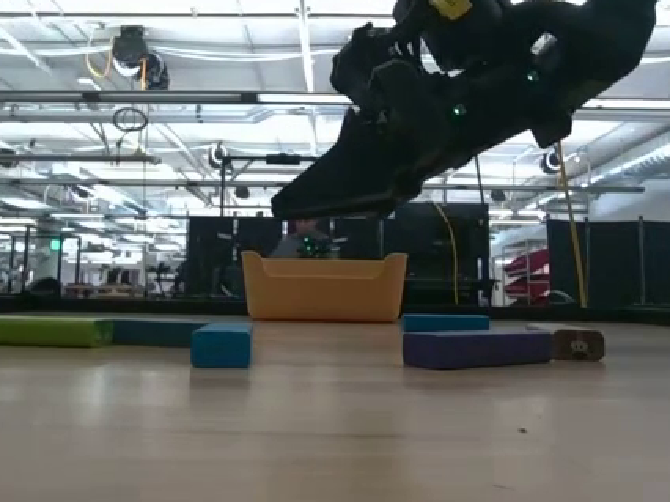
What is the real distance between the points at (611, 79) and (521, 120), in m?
0.07
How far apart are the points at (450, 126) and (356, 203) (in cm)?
11.4
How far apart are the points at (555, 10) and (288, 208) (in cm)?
22.0
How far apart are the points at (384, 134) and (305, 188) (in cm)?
6.1
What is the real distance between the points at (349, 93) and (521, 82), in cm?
12.0
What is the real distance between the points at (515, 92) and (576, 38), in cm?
5.2
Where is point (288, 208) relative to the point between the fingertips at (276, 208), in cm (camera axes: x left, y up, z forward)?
-0.9, -0.1, -1.6
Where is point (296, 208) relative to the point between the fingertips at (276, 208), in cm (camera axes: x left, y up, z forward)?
-1.5, -0.1, -1.6
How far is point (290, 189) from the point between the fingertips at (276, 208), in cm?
2.2
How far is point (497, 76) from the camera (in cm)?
34.7
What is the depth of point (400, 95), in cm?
27.1
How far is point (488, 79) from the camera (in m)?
0.35
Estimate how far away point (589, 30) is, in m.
0.34
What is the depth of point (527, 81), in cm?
34.6
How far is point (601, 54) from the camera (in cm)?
33.9
